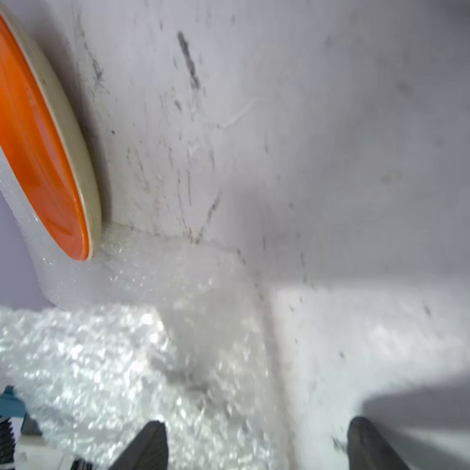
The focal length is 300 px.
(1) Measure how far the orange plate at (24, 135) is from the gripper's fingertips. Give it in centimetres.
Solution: 25.9
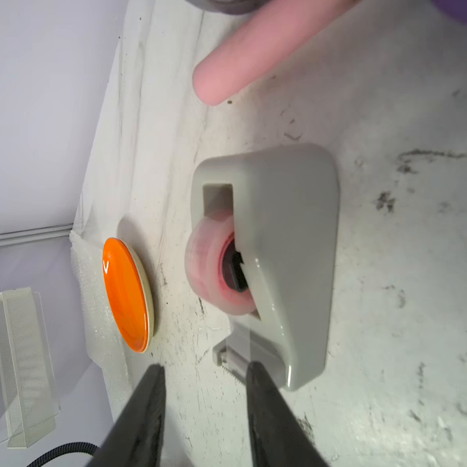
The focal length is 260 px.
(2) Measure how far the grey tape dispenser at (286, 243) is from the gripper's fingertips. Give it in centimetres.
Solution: 6.2
